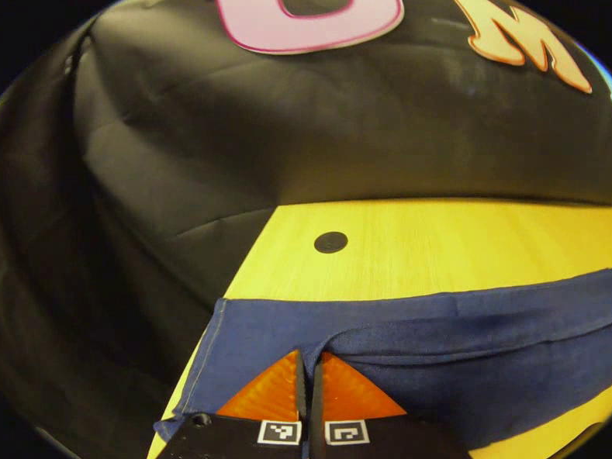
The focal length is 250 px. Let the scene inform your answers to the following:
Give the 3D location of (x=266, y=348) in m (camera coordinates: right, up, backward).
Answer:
(-0.041, -0.134, -0.220)

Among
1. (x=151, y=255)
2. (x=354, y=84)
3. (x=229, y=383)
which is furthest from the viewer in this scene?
(x=151, y=255)

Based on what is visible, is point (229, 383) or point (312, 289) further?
point (312, 289)

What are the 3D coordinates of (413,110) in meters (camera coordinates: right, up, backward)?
(0.160, 0.212, -0.316)

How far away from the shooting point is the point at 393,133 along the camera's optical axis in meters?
0.353

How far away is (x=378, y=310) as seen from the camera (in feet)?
0.774

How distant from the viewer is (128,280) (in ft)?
1.565

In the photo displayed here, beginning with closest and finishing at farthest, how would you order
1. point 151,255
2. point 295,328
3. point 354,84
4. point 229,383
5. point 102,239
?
point 229,383 < point 295,328 < point 354,84 < point 102,239 < point 151,255

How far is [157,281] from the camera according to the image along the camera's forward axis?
55.1 centimetres

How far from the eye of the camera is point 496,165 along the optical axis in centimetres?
33.0

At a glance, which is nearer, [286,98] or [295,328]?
[295,328]

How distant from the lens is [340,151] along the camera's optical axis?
0.395 m

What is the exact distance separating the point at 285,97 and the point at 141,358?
697mm

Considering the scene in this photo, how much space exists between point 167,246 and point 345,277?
18.40 inches

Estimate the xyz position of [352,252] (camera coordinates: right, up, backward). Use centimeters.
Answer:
(6.5, -3.6, -34.3)

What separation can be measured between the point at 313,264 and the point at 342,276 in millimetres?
49

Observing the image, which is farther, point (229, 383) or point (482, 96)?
point (482, 96)

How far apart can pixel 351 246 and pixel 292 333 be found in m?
0.170

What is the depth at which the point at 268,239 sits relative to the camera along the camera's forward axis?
0.412 metres

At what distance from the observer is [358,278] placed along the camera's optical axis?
0.969 ft

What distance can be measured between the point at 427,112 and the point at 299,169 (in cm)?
24.7

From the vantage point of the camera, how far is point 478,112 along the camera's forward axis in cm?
27.9
